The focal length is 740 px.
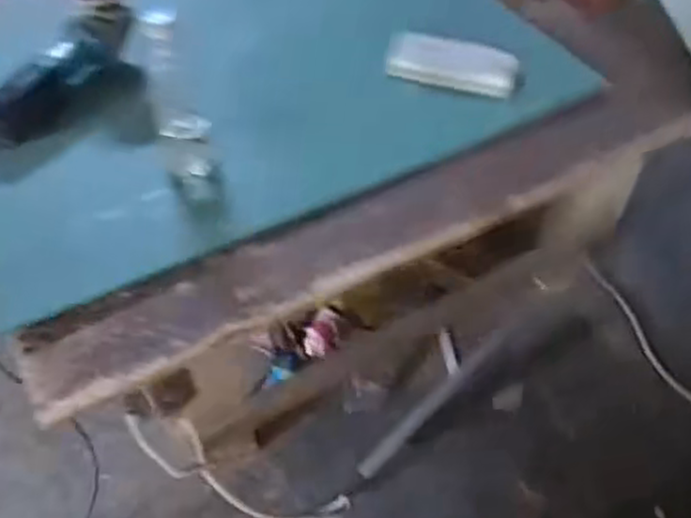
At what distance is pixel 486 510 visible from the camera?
1.44 metres

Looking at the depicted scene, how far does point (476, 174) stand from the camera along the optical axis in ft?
2.81

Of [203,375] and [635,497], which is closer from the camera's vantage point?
[203,375]

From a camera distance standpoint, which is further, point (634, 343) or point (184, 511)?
point (634, 343)

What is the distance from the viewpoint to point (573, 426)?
1.52m

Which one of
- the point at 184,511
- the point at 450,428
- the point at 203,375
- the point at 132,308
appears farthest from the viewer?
the point at 450,428

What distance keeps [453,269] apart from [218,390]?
600mm

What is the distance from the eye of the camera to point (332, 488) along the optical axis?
1.41 metres

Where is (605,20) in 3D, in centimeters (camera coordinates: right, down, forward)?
(36.8, -33.8, 104.6)

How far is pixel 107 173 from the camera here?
33.15 inches

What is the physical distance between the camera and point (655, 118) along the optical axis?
0.94 meters

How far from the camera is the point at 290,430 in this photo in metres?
1.44

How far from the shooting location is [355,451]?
56.77 inches

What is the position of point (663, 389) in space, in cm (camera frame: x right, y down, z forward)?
(65.6, 27.0, 152.4)

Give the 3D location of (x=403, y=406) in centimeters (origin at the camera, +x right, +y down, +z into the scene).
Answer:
(12.0, 30.6, 153.0)

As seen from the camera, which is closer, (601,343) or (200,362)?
(200,362)

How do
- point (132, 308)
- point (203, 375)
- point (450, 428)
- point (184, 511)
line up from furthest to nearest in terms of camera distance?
point (450, 428) > point (184, 511) > point (203, 375) > point (132, 308)

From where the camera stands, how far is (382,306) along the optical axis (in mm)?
1584

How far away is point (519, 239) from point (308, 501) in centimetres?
70.0

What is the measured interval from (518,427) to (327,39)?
936 millimetres

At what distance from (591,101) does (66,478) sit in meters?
1.12

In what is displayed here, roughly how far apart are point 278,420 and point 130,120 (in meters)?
0.76

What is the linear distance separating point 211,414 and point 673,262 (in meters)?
1.19
